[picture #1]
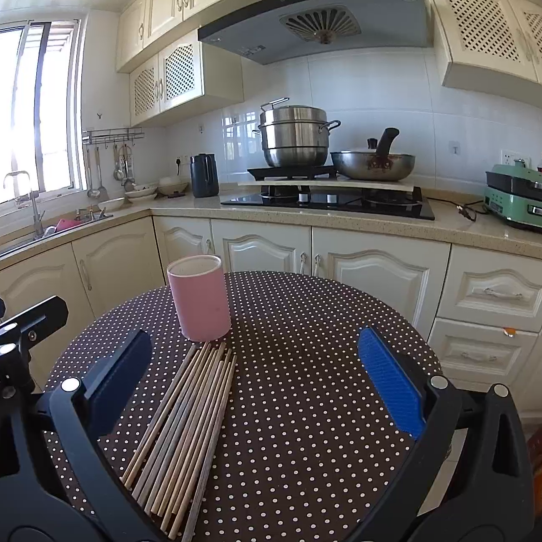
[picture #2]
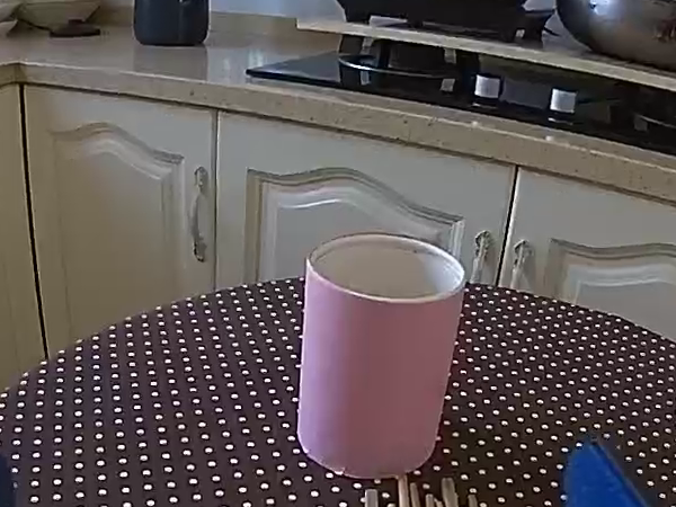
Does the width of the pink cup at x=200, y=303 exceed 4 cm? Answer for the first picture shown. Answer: Yes
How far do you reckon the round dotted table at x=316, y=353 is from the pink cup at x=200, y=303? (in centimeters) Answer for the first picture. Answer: 17.1 cm
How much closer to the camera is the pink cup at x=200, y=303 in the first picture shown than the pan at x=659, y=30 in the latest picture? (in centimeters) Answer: 40.2 cm
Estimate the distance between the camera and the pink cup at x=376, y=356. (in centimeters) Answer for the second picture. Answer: 33.0 cm
